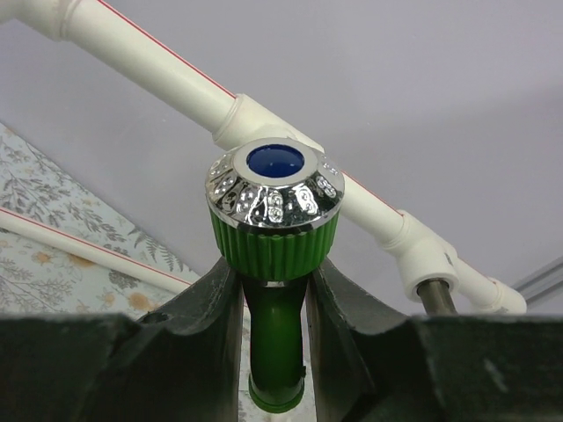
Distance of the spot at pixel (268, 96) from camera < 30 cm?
No
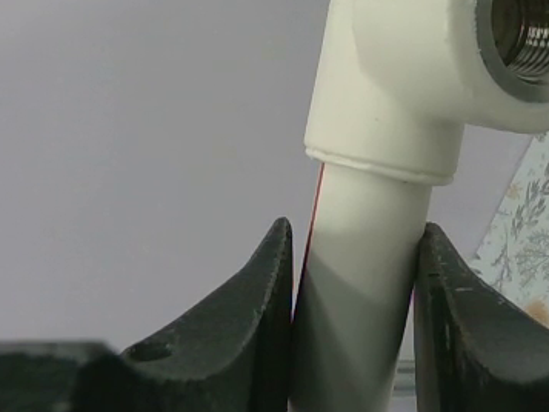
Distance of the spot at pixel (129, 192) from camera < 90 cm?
Yes
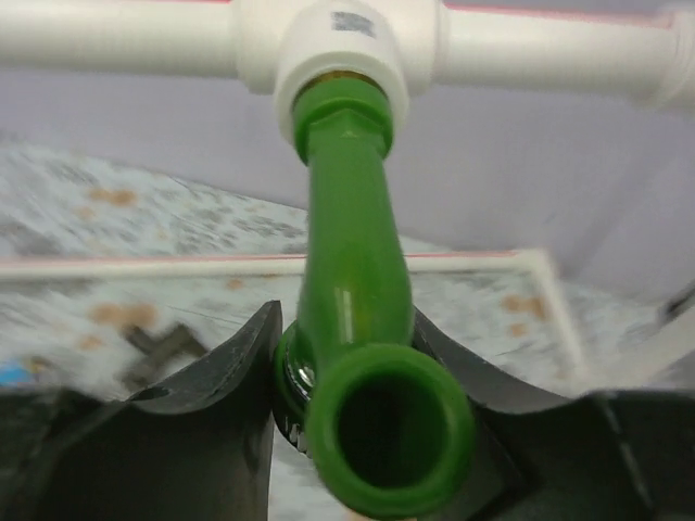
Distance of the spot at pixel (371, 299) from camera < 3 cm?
No
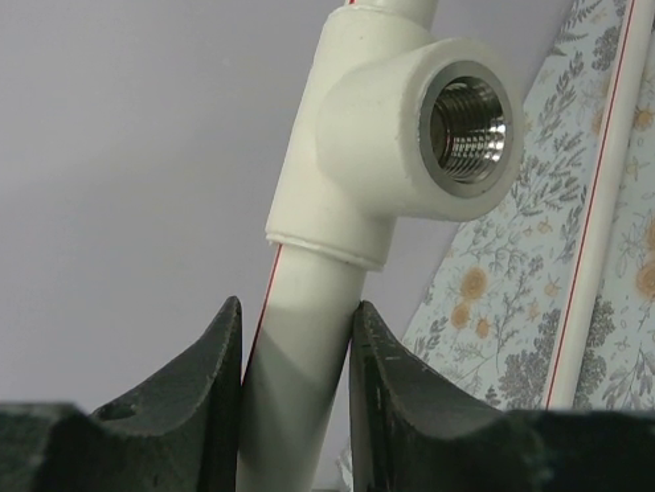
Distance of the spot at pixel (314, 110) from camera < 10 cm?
No
